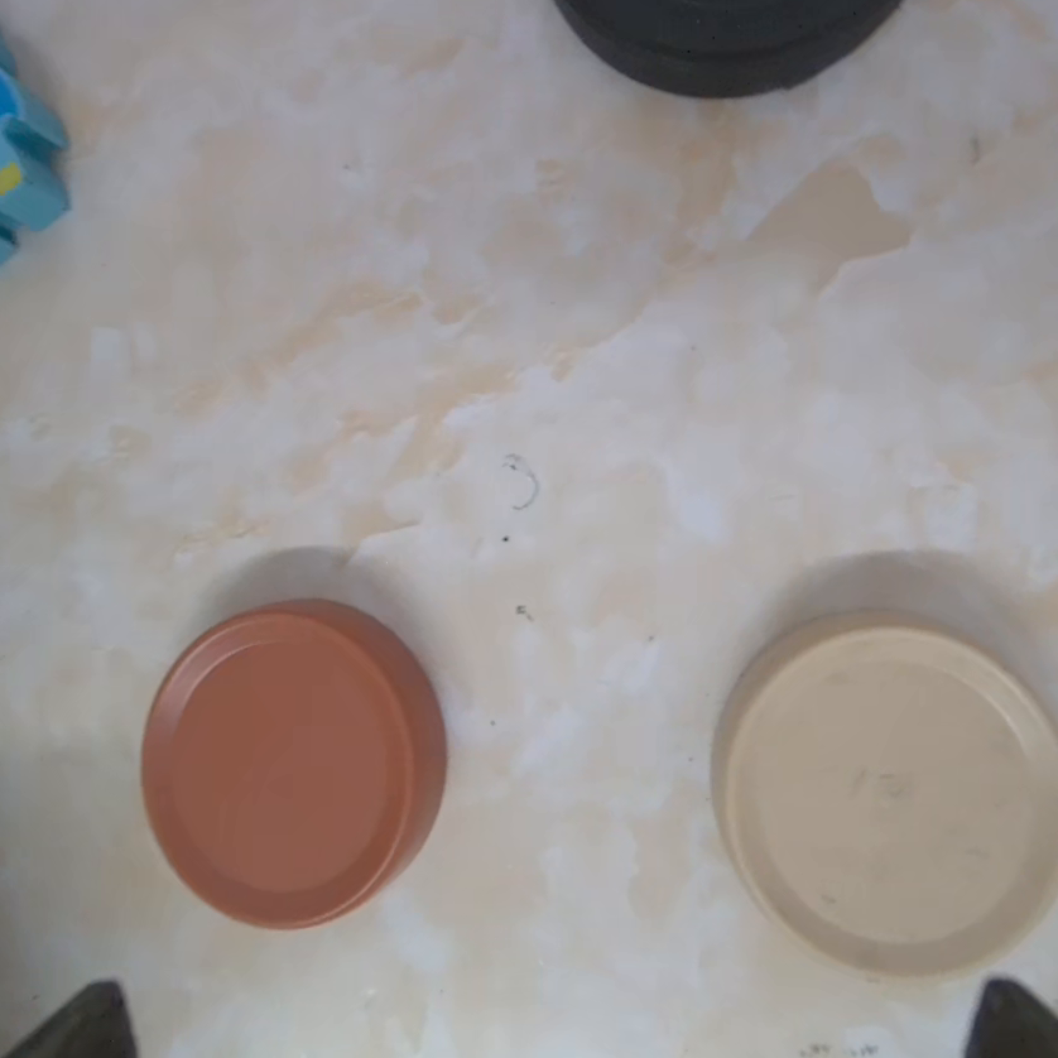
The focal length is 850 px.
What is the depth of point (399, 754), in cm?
22.1
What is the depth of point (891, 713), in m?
0.208
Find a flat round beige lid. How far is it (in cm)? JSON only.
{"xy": [891, 796], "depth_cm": 20.8}
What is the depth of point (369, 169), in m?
0.245
